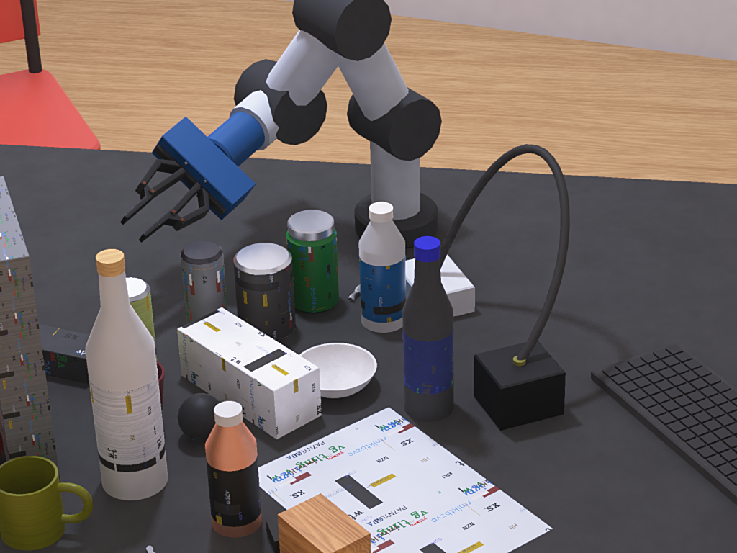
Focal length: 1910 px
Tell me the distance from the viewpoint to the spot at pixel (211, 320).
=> 2.36 meters.
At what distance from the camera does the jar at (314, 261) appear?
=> 2.45 meters.
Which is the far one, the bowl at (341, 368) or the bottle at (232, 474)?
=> The bowl.
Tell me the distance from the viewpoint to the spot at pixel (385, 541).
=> 2.10 meters.
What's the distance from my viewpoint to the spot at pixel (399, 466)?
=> 2.21 meters.
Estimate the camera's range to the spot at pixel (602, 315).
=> 2.47 meters.
